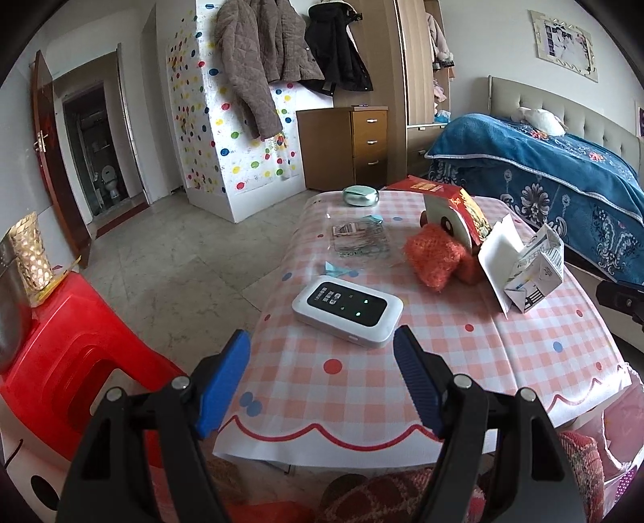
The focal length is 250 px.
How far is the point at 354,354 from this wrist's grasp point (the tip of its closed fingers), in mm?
79

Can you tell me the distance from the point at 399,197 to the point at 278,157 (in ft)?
3.99

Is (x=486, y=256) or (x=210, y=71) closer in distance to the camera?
(x=486, y=256)

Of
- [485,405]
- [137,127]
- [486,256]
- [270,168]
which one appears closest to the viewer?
[485,405]

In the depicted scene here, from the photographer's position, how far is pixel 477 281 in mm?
239

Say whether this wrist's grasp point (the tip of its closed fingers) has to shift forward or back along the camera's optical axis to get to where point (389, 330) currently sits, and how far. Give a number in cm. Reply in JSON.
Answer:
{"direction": "forward", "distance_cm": 6.2}

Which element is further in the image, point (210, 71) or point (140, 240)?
point (140, 240)

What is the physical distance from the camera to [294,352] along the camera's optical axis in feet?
0.67

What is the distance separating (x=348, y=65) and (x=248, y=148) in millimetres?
856

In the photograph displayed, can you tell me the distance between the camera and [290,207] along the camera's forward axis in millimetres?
1509

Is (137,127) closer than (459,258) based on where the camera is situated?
No

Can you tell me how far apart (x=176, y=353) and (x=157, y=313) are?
0.28 metres

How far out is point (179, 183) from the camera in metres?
2.41

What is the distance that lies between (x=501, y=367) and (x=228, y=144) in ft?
4.71

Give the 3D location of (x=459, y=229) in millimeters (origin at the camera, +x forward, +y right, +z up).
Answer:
(224, 141, 44)

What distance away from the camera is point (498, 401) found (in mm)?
62

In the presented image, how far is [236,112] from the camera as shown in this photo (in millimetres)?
1098

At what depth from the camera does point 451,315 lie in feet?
0.71

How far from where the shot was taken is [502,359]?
166mm

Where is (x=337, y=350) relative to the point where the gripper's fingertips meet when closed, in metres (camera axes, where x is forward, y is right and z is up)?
(0.071, 0.014, -0.031)

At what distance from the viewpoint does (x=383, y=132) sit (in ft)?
4.57

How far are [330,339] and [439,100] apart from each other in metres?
2.43

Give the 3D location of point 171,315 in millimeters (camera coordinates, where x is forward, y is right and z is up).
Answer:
(851, -596, -173)

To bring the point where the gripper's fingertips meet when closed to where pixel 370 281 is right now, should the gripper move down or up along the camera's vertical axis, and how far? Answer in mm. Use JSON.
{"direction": "up", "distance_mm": 25}

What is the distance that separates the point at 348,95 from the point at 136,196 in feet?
10.88

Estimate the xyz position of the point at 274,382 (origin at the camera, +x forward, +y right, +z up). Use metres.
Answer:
(0.181, -0.037, -0.088)

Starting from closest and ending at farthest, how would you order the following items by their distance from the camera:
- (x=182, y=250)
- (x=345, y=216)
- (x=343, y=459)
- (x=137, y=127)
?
1. (x=343, y=459)
2. (x=345, y=216)
3. (x=182, y=250)
4. (x=137, y=127)
